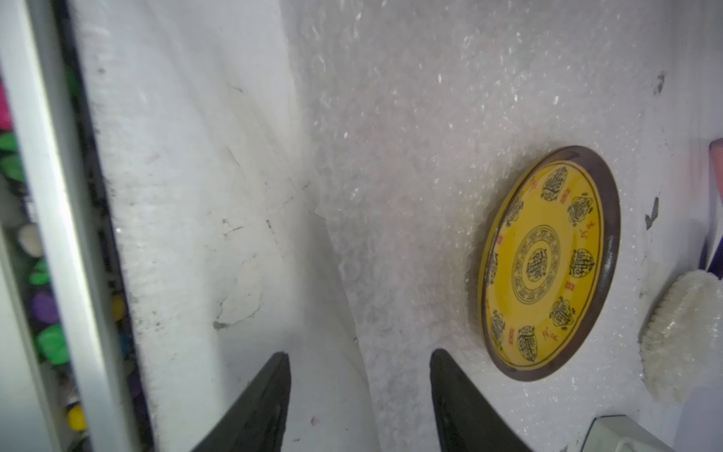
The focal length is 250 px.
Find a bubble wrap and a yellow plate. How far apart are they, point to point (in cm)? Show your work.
Bubble wrap: pixel (445, 91), depth ≈ 13.7 cm
Yellow plate: pixel (551, 248), depth ≈ 19.6 cm
Gap in the image plane ≈ 13.3 cm
Depth gap = 19.6 − 13.7 = 5.9 cm
Total distance = √(gap in the image plane² + depth gap²) = √(13.3² + 5.9²) = 14.5 cm
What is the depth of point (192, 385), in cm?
10.9
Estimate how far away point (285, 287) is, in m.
0.12
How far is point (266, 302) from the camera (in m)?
0.12
